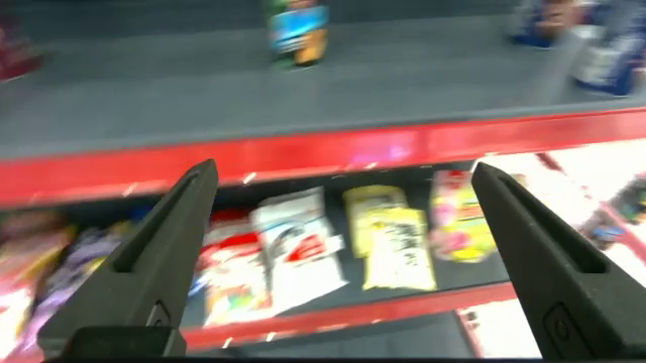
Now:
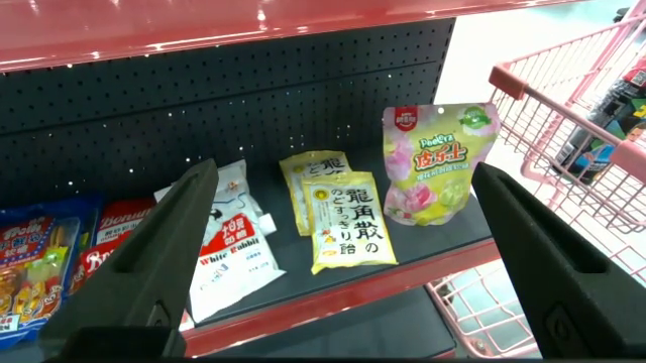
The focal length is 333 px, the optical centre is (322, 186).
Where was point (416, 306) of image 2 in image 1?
[445, 327]
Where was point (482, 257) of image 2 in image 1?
[505, 295]
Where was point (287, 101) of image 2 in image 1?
hidden
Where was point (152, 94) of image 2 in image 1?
hidden
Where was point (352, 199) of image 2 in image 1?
[403, 232]
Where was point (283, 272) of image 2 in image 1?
[347, 283]
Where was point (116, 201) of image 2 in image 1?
[219, 209]
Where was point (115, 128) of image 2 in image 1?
hidden
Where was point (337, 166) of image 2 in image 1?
[394, 202]
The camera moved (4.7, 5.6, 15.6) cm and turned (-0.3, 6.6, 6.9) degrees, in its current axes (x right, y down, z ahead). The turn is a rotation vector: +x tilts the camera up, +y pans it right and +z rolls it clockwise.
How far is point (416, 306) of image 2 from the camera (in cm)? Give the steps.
In image 1: (445, 327)
Lens distortion: small
Corrected for the turn = (445, 327) rotated by (0.3, -6.6, -6.9) degrees = (418, 307)
Disparity in x = 418 − 416 = 2 px, too small to triangulate
Estimated depth ≈ 83.8 cm
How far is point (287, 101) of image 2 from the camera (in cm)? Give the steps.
In image 1: hidden, so can't triangulate
Estimated depth ≈ 57.9 cm
